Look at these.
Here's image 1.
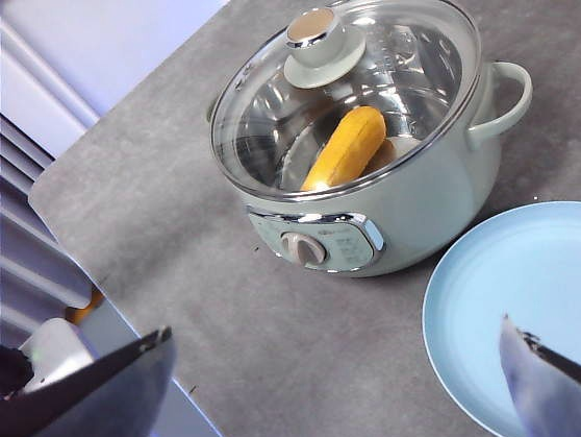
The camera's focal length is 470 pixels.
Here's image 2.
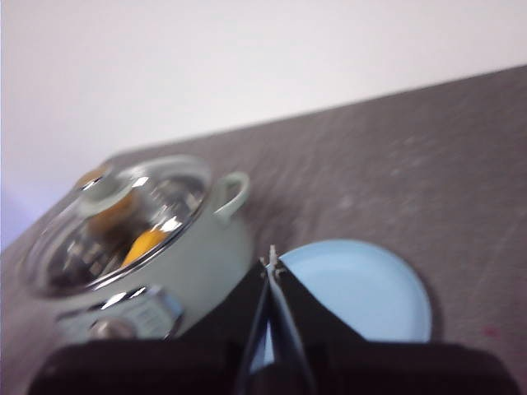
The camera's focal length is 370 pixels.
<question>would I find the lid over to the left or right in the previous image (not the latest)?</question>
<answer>right</answer>
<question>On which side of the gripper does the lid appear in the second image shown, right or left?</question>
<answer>left</answer>
